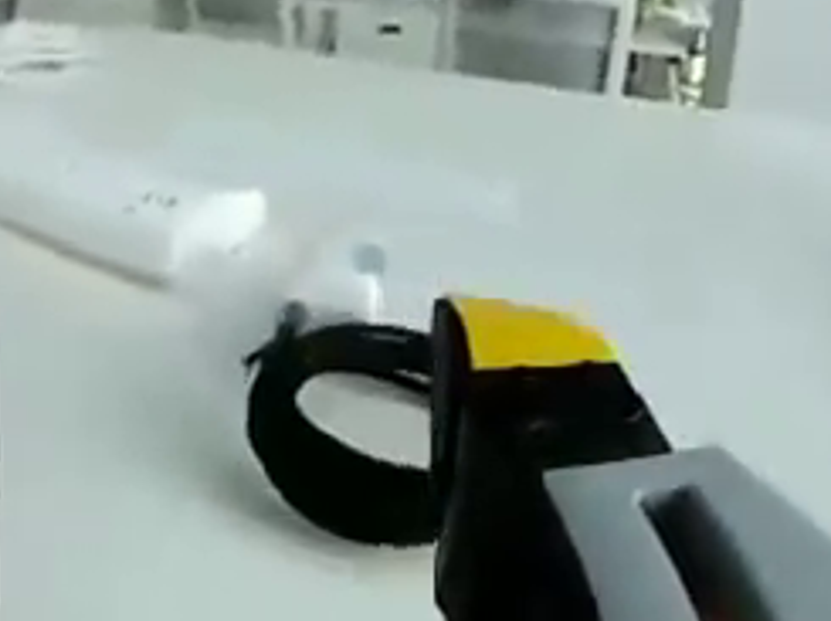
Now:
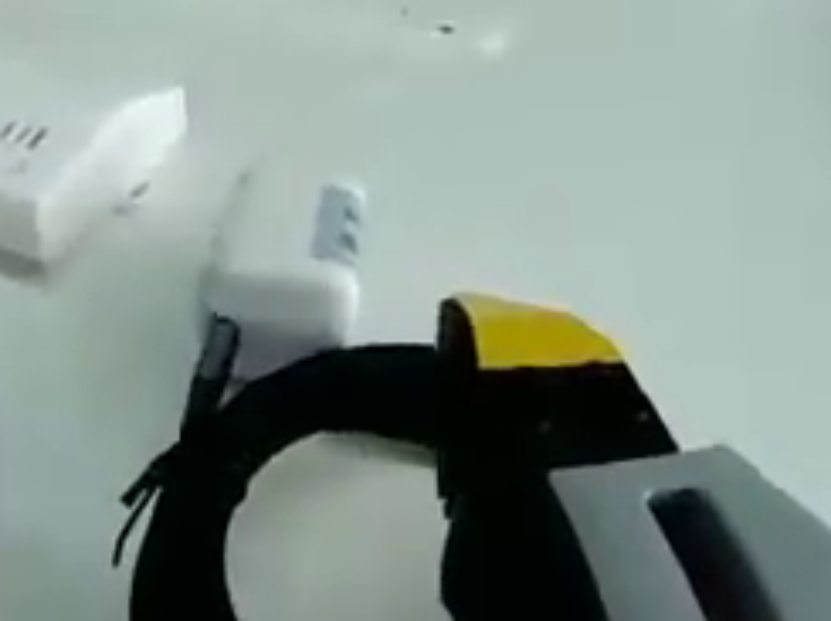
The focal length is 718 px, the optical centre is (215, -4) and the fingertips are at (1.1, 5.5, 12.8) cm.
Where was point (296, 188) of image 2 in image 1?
[353, 236]
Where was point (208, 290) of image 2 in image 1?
[282, 302]
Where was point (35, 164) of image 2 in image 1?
[169, 218]
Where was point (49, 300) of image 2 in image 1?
[170, 305]
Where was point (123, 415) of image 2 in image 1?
[219, 396]
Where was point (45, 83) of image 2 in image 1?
[159, 174]
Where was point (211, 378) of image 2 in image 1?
[277, 342]
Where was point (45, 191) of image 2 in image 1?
[178, 233]
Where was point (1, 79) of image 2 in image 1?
[124, 168]
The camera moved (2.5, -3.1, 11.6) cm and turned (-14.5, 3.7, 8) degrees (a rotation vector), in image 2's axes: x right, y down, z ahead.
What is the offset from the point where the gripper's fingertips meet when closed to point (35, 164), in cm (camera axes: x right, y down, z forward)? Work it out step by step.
In image 1: (169, 218)
Lens distortion: small
Corrected for the turn = (169, 218) rotated by (14.5, -3.7, -8) degrees = (143, 38)
Shift in y = 38 − 164 = -126 px
Pixels from centre = 38 − (-4) = 42 px
Depth = (focal length × move down − pixels from centre × move ahead) / shift = (718 × (-3.1) − 42 × 11.6) / (-126) = (-2225.8 − 487.2) / (-126) = -2713 / (-126) = 21.5 cm
Right of the camera ≈ -5.6 cm
Down from the camera ≈ 5.3 cm
Offset = (right, down, depth) − fingertips = (-5.6, 5.3, 21.5) − (1.1, 5.5, 12.8) = (-6.7, -0.2, 8.7) cm
Would the fingertips close on that exact spot? no
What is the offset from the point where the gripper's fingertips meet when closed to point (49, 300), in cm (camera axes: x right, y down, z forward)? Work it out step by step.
In image 1: (170, 305)
Lens distortion: large, but it mostly cancels out here
Corrected for the turn = (170, 305) rotated by (14.5, -3.7, -8) degrees = (156, 114)
Shift in y = 114 − 300 = -186 px
Pixels from centre = 114 − (-4) = 118 px
Depth = (focal length × move down − pixels from centre × move ahead) / shift = (718 × (-3.1) − 118 × 11.6) / (-186) = (-2225.8 − 1368.8) / (-186) = -3594.6 / (-186) = 19.3 cm
Right of the camera ≈ -4.9 cm
Down from the camera ≈ 9.0 cm
Offset = (right, down, depth) − fingertips = (-4.9, 9.0, 19.3) − (1.1, 5.5, 12.8) = (-6.0, 3.5, 6.5) cm
Would the fingertips close on that exact spot? no
